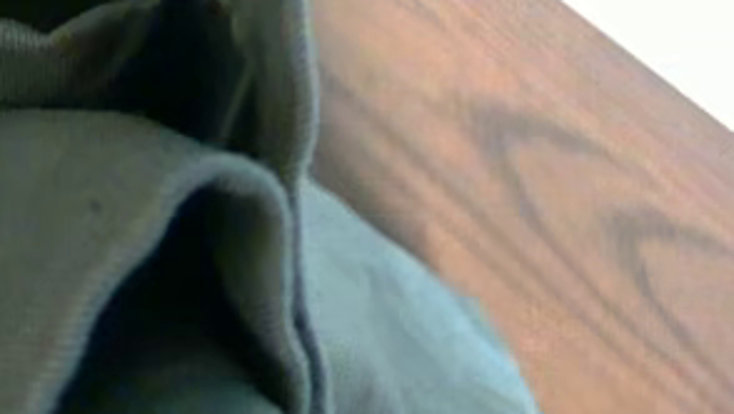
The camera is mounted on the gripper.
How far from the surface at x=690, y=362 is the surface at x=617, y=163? 4.0 inches
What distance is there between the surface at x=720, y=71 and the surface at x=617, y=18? 2.3 inches
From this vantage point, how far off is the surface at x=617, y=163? 17.2 inches
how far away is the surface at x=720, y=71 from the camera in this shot 17.9 inches
